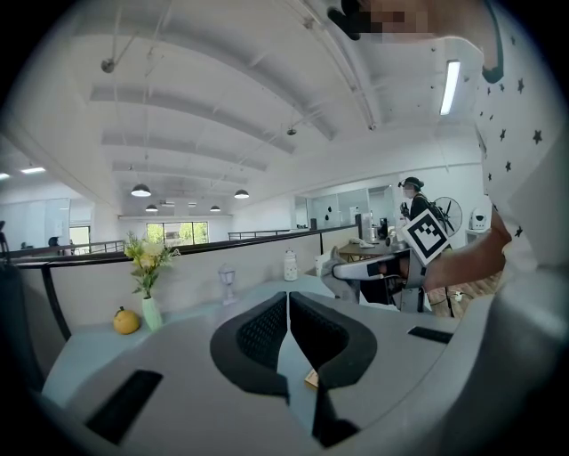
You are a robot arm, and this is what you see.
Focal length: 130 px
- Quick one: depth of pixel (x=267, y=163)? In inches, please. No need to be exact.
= 198
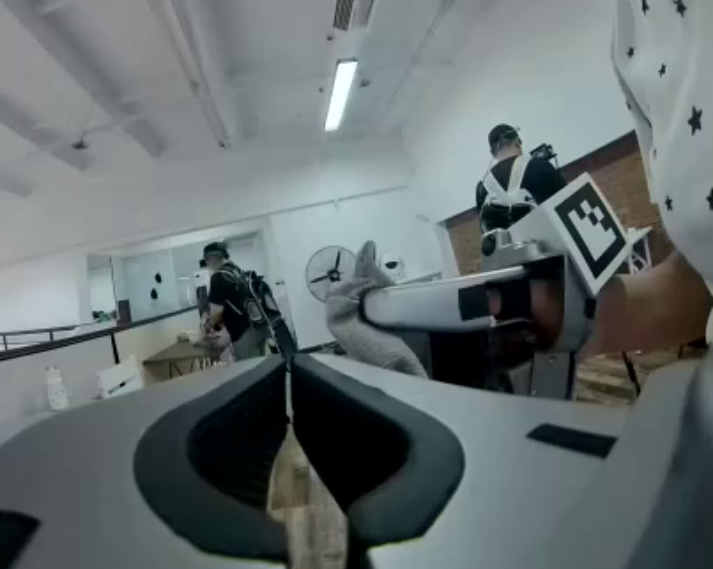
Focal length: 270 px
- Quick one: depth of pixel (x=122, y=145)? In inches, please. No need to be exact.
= 104
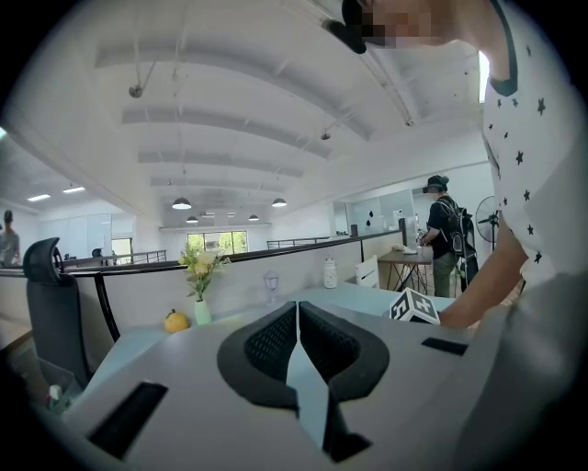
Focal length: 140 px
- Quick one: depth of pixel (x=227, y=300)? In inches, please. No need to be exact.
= 23
